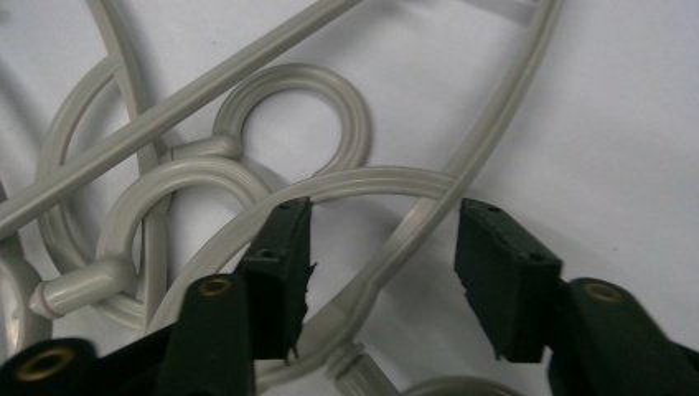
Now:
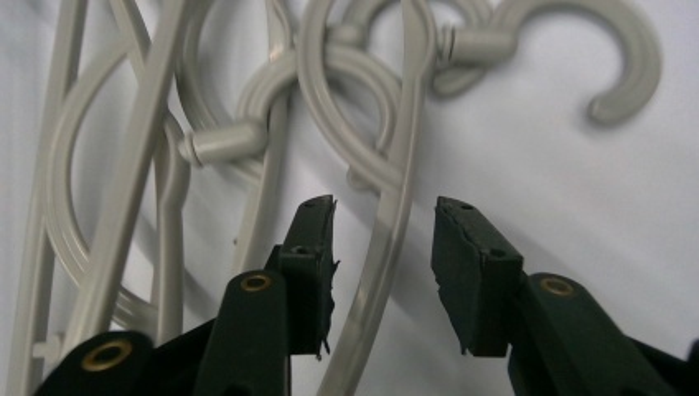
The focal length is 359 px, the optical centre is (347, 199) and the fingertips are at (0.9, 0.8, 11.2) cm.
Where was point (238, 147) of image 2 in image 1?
[99, 288]
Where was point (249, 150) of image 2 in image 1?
[113, 289]
